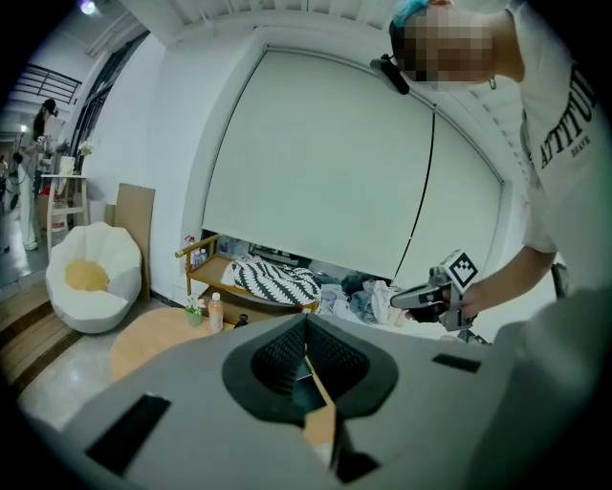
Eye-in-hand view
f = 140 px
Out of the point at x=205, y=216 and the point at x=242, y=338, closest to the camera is the point at x=242, y=338.
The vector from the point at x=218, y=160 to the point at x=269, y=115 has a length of 52.9 cm.
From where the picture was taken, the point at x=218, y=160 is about 93.3 cm away.
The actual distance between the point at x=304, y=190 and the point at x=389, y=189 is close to 69.2 cm.
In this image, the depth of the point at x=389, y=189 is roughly 104.1 cm.
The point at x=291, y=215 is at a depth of 105.9 cm.
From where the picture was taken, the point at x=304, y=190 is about 102.2 cm away.
